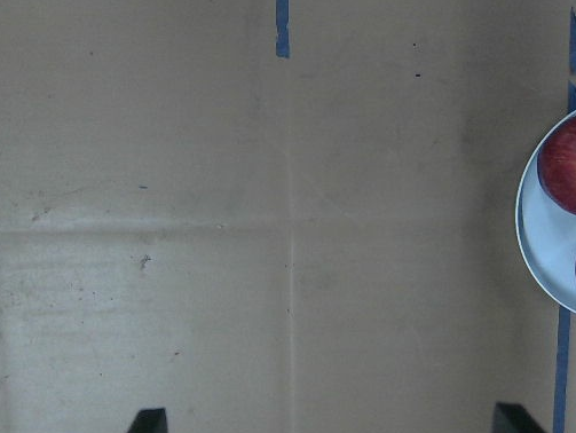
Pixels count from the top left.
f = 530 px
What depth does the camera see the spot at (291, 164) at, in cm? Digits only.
43.1
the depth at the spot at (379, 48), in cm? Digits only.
42.4
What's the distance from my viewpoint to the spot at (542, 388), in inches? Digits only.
17.8
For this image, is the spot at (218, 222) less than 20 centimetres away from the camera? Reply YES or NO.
NO
